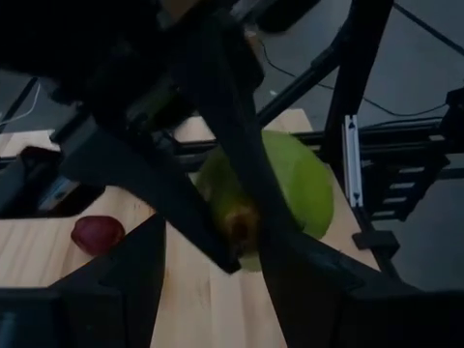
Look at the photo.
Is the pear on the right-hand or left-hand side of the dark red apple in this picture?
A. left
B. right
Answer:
B
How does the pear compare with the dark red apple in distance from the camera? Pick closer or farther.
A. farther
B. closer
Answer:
B
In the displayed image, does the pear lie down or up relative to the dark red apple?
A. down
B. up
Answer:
B
